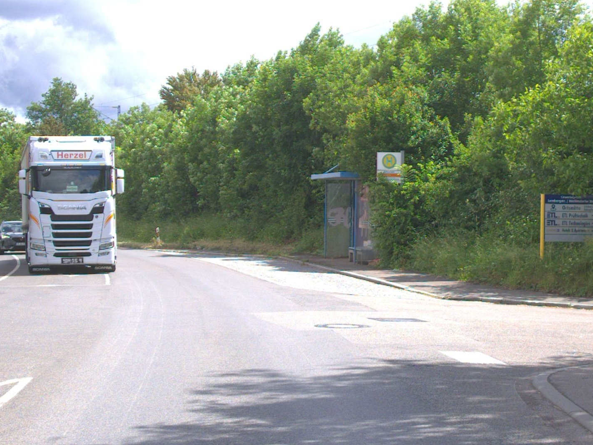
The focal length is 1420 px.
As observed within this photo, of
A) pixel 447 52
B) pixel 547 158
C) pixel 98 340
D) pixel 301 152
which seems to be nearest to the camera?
pixel 98 340

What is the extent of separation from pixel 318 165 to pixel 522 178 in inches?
773

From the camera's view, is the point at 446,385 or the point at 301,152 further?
the point at 301,152

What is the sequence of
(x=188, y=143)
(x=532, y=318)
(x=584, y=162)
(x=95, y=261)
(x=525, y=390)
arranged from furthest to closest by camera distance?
(x=188, y=143)
(x=95, y=261)
(x=584, y=162)
(x=532, y=318)
(x=525, y=390)

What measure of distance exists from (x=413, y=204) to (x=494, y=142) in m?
3.21

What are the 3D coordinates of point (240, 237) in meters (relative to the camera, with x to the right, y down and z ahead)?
(-2.66, 0.69, 67.46)

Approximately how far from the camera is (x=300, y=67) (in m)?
58.1

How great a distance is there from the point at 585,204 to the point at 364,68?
23.2 m

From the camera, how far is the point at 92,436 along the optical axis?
32.5 feet

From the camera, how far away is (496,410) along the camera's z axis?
11.0 metres

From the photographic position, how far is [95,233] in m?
40.7

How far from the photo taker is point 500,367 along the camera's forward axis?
14.7 metres

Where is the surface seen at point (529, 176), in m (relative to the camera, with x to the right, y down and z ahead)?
(5.63, -1.10, 34.47)

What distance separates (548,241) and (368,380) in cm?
2226

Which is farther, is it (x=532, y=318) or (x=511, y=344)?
(x=532, y=318)

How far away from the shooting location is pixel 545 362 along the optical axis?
15426mm

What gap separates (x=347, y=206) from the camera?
48659 mm

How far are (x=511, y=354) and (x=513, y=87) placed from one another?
883 inches

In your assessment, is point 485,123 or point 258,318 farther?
point 485,123

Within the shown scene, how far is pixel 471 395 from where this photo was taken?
1195 cm

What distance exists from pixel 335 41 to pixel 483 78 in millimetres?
17223

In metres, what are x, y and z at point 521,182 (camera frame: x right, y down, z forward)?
(5.95, -1.05, 37.60)

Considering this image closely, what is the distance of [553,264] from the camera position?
3134cm
